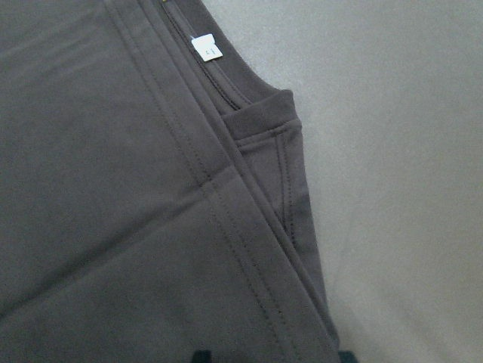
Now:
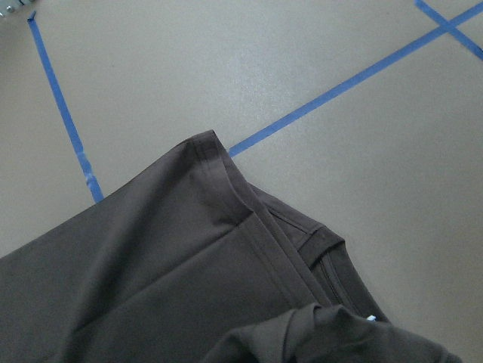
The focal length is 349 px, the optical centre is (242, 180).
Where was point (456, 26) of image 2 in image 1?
out of view
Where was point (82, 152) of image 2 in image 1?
out of view
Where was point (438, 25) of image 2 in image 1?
out of view
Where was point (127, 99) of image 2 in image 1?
out of view
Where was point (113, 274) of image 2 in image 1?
out of view
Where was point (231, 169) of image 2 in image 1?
out of view
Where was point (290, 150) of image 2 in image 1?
out of view
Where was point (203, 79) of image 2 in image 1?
out of view
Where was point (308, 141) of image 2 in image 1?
out of view
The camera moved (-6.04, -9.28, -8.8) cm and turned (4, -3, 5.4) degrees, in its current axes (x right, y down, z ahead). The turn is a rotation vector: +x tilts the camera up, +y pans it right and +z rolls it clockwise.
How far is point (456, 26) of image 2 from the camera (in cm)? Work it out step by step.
Same point in image 1: out of view, so can't triangulate
Depth ≈ 35.6 cm
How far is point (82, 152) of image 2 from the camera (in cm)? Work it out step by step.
Same point in image 1: out of view, so can't triangulate
Depth ≈ 37.4 cm
